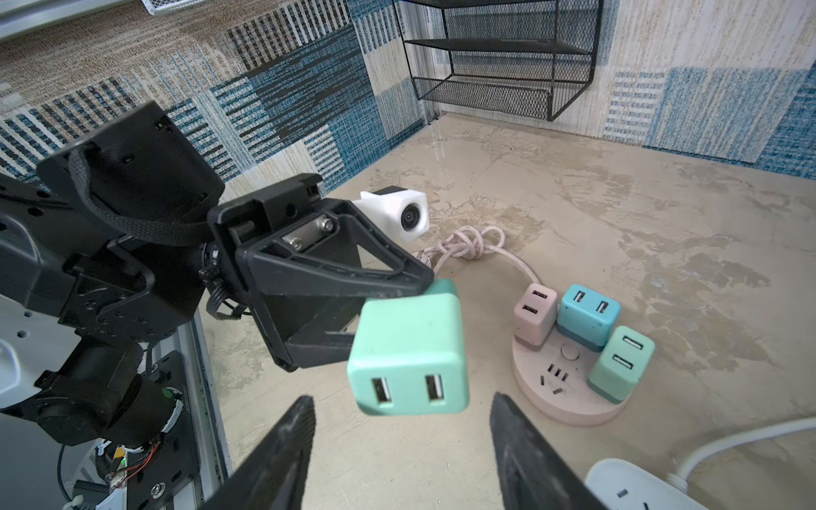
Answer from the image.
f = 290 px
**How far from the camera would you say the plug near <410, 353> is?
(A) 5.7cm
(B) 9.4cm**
B

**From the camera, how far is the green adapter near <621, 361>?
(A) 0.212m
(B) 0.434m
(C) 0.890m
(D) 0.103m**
A

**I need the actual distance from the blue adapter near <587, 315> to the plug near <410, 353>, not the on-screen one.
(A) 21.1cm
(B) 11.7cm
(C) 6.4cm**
A

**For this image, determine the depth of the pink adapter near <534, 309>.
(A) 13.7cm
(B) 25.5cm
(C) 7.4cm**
B

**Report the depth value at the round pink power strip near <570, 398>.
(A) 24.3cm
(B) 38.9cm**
A

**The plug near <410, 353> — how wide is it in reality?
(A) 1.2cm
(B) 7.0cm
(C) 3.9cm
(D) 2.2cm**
C

